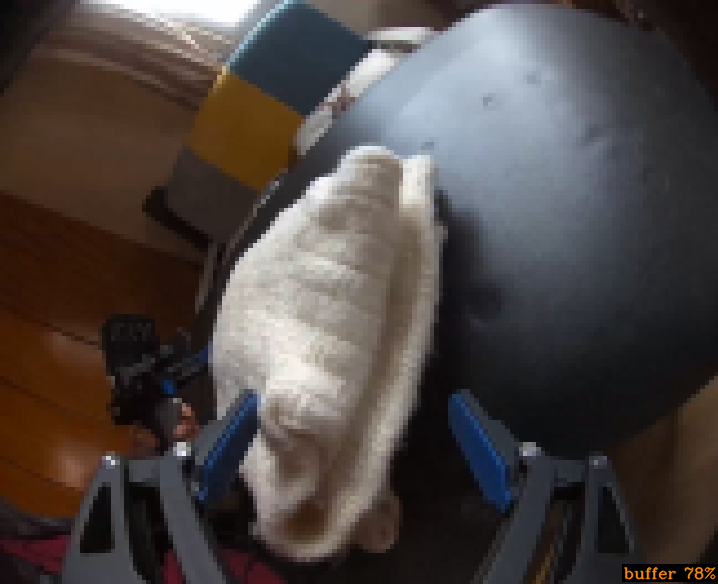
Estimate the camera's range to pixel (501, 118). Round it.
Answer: 16 centimetres
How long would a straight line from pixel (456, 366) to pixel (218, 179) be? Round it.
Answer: 119 centimetres
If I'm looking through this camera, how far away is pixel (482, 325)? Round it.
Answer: 14 centimetres
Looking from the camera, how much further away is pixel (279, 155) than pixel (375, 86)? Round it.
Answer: 56 centimetres
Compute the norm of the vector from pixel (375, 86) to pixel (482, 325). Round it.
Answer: 44 centimetres
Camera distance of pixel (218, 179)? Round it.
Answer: 97 centimetres
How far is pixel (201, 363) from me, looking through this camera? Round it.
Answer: 29 centimetres
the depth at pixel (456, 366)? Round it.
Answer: 15 centimetres
